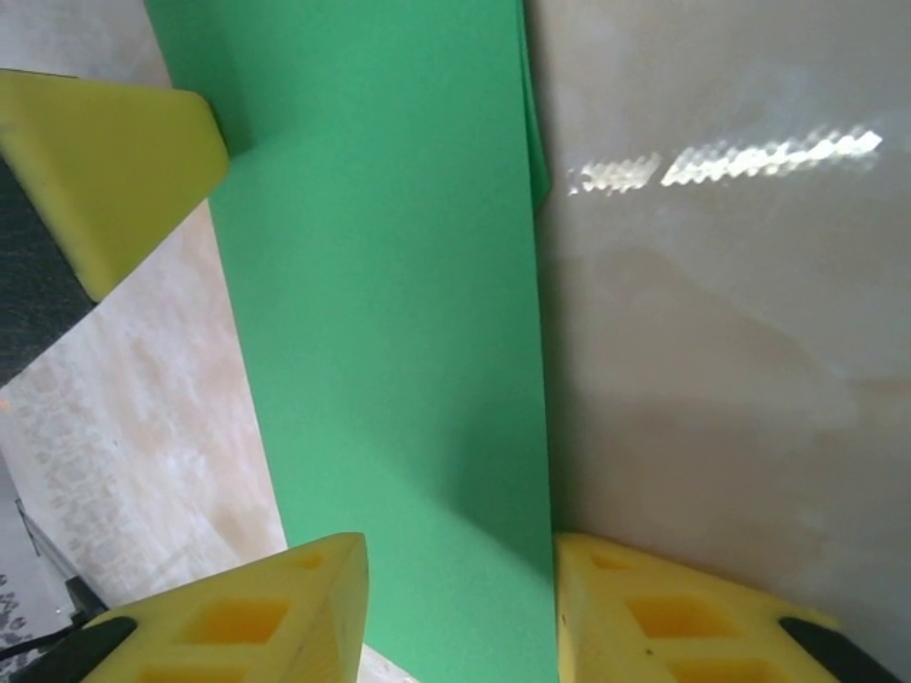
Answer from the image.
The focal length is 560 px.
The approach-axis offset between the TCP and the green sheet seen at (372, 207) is 30 millimeters.
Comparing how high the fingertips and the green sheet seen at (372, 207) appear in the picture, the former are lower.
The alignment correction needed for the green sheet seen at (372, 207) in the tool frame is 15 millimeters left and 52 millimeters up.
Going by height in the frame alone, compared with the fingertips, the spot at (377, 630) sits lower.
